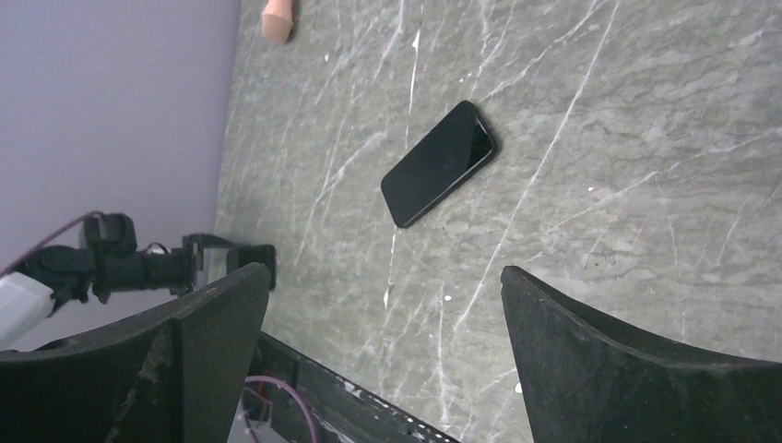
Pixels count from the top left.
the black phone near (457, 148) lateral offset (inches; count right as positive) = +2.6
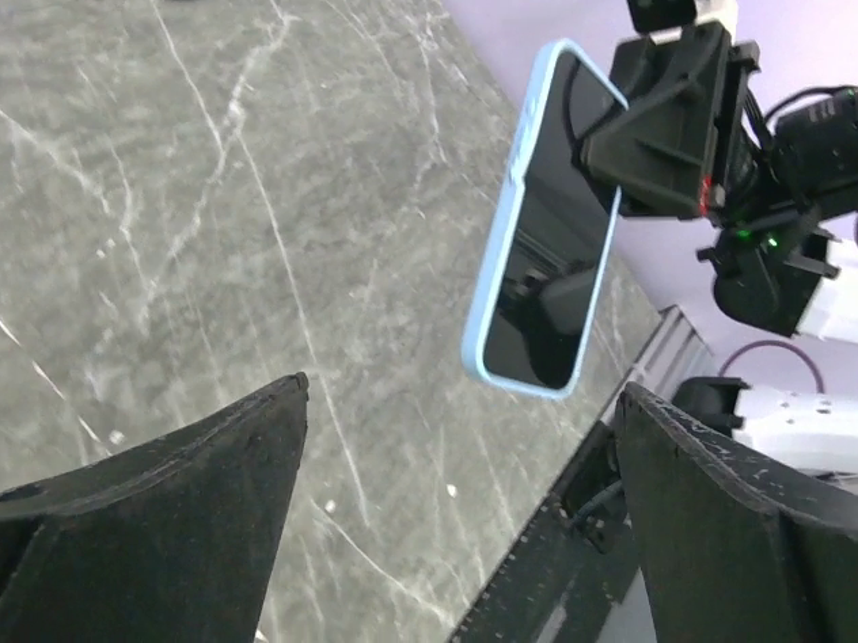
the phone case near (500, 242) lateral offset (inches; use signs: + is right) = +0.5
